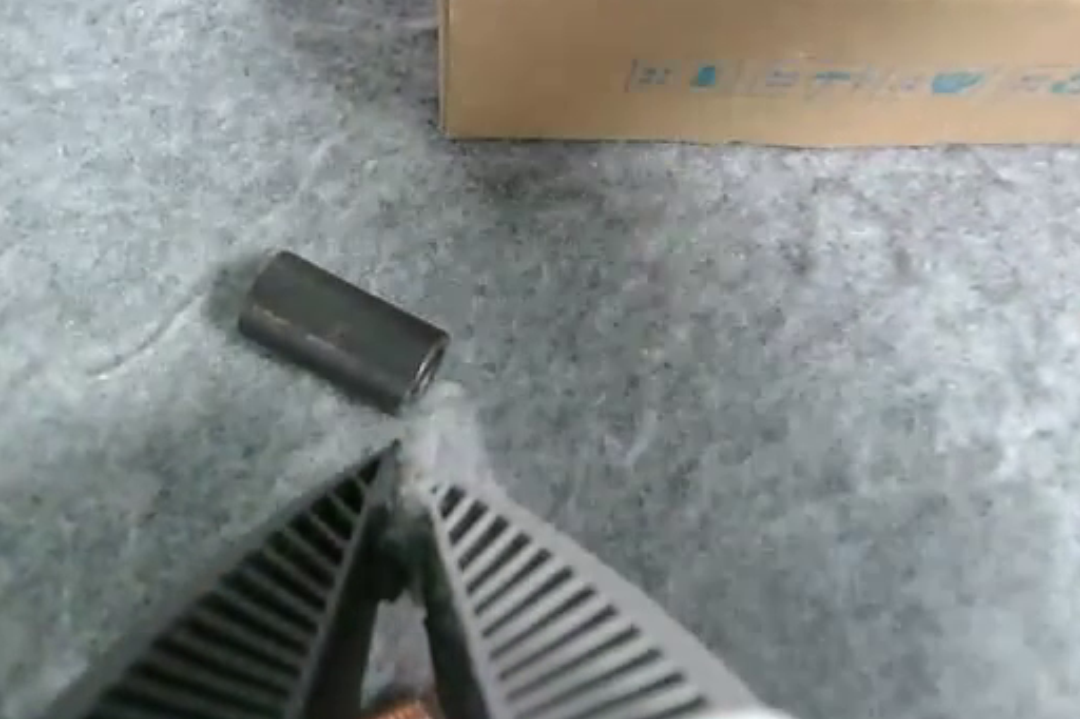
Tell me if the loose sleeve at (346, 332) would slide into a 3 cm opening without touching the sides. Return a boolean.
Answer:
True
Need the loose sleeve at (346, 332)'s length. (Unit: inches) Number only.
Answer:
1.4
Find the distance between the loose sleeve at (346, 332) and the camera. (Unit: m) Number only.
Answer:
0.162
